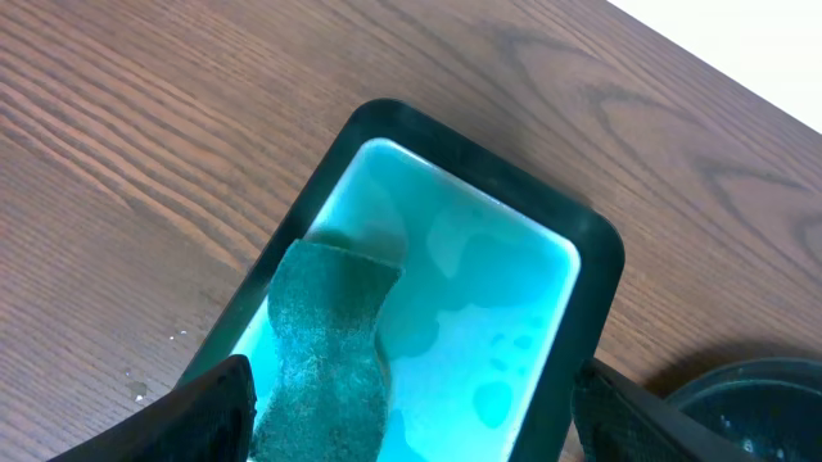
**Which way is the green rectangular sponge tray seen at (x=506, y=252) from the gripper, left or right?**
Right

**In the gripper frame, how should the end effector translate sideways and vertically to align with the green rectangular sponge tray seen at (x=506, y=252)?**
6 centimeters to the right, then 6 centimeters down

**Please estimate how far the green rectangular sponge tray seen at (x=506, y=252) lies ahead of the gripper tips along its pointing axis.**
About 17 centimeters

